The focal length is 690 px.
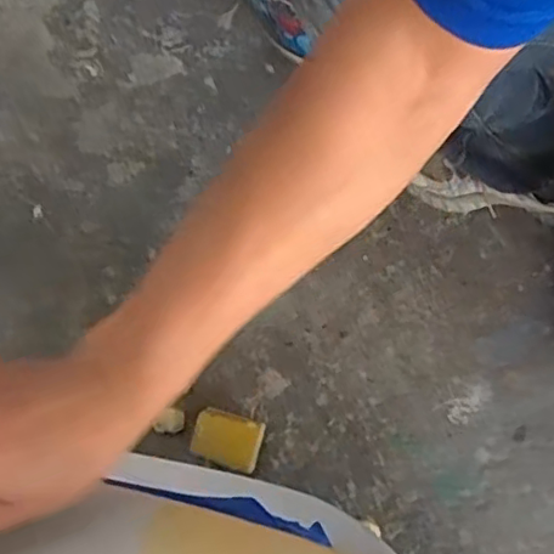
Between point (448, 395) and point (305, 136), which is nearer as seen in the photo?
point (305, 136)

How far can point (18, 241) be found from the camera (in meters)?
0.902

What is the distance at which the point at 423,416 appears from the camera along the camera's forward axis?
818 mm

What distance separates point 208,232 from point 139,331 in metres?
0.055

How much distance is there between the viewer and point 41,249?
35.25 inches

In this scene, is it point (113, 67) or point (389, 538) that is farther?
point (113, 67)

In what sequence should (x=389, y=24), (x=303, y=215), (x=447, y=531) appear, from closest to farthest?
1. (x=389, y=24)
2. (x=303, y=215)
3. (x=447, y=531)

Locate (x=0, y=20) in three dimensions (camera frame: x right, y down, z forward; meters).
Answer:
(-0.373, -0.350, 0.954)

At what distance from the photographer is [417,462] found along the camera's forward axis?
813 mm

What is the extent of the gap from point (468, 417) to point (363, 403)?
0.408ft

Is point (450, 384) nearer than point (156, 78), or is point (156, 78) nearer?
point (450, 384)

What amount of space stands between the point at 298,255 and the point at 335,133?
2.51 inches

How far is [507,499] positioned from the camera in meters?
0.790

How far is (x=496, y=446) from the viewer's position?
2.620 ft

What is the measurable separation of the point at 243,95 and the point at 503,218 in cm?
37.0

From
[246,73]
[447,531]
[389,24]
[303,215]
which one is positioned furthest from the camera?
[246,73]

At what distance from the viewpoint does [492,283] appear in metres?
0.826

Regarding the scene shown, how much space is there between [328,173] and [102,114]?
670 mm

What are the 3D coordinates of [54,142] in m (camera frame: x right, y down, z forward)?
(-0.288, -0.176, 0.919)

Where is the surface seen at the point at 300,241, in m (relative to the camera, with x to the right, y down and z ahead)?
(0.012, -0.018, 0.333)

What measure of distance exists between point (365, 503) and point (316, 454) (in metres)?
0.078

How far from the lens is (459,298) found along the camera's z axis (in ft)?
2.729

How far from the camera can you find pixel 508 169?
653 mm
